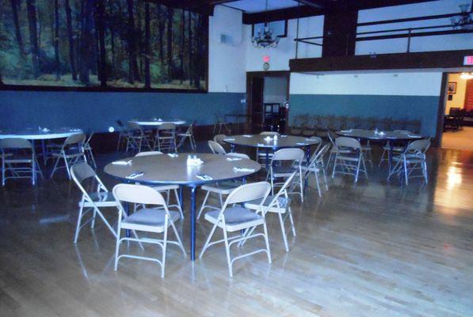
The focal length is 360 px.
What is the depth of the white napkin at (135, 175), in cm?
315.2
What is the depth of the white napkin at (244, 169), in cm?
343.8
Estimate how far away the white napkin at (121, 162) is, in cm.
372.3
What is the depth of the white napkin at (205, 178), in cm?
309.3
